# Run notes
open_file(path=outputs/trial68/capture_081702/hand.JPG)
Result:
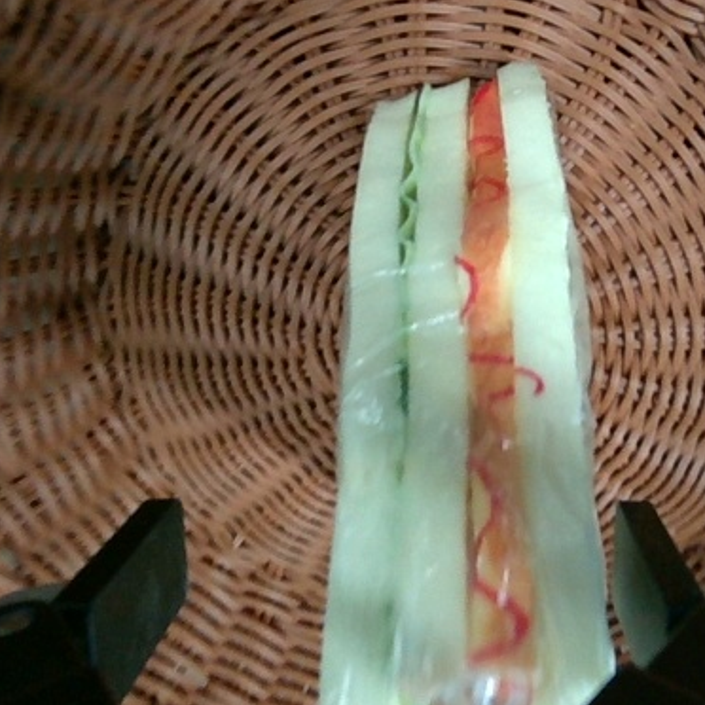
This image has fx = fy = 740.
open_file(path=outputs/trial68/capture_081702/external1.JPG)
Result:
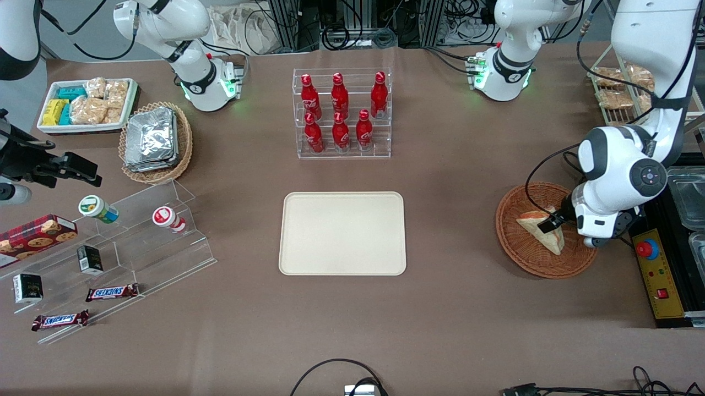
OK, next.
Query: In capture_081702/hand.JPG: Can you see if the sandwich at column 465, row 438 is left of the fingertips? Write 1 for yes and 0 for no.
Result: 0
